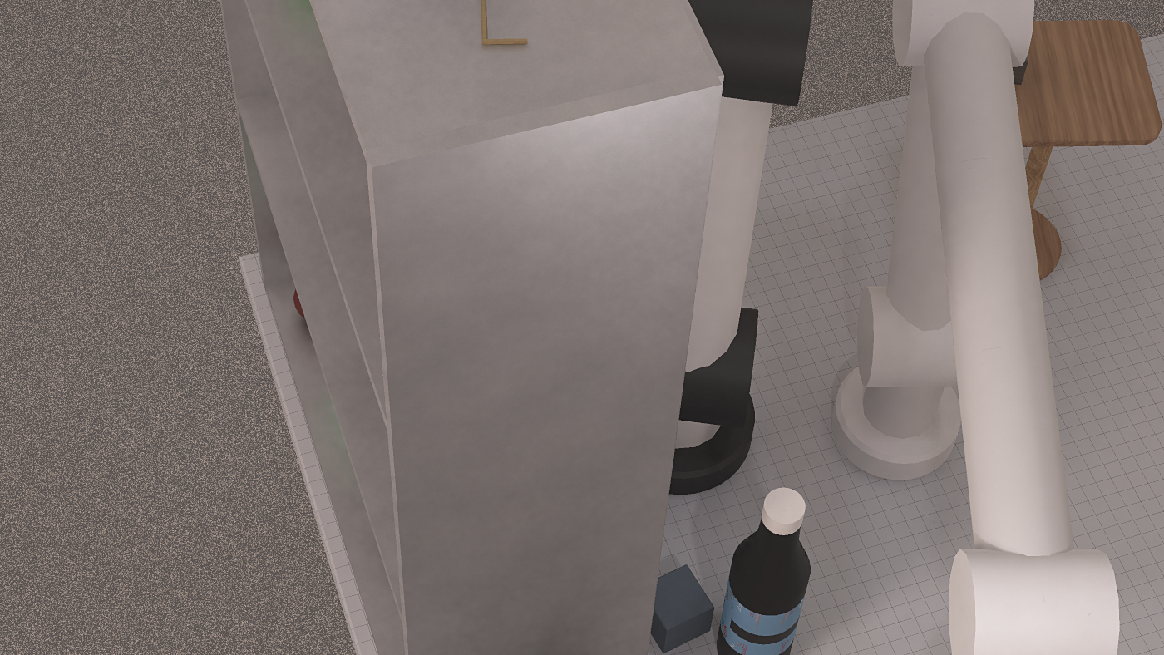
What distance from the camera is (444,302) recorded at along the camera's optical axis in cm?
115.6

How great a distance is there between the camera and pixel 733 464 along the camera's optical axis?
1.824 metres

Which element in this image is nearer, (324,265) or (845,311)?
(324,265)

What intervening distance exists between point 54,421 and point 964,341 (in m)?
1.789

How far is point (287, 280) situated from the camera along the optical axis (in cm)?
193.2

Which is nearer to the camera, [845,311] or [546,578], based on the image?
[546,578]

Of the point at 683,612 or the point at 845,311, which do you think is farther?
the point at 845,311

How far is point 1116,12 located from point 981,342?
2144 millimetres

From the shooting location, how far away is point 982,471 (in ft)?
4.580

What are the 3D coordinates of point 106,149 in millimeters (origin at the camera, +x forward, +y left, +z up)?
(3212, 705, 265)

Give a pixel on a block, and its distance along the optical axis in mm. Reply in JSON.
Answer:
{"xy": [680, 609], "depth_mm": 1724}

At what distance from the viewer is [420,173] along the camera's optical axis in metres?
1.060

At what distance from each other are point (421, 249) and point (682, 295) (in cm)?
18.3

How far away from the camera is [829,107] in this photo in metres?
3.304

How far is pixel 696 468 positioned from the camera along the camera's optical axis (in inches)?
71.20

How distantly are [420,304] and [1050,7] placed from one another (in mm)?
2481

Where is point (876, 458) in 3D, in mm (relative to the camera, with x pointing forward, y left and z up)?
(1825, -248, -110)

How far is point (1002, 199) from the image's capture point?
148.6 cm
